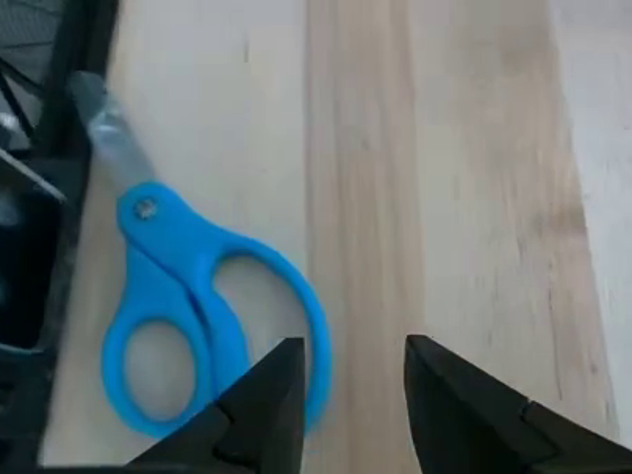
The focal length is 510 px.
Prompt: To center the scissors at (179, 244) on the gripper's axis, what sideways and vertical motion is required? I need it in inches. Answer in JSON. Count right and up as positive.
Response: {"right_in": -1.9, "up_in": 0.6}

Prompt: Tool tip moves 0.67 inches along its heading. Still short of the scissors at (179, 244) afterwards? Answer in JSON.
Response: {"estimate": true}

